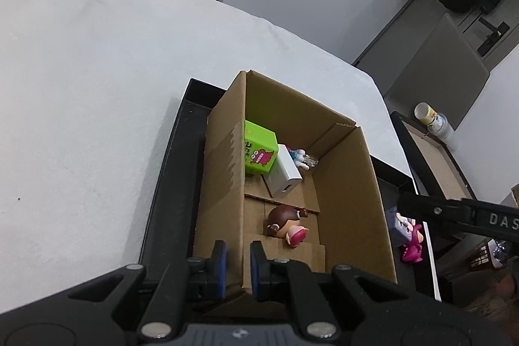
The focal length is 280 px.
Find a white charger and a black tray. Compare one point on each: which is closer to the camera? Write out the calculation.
White charger: at (283, 176), depth ≈ 28.4 cm
Black tray: at (173, 212), depth ≈ 25.4 cm
Comparison: 25.4 < 28.4
Answer: black tray
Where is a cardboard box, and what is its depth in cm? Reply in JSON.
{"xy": [340, 191], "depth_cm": 30.4}
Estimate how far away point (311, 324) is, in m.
0.06
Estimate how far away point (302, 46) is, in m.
0.61
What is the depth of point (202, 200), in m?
0.23
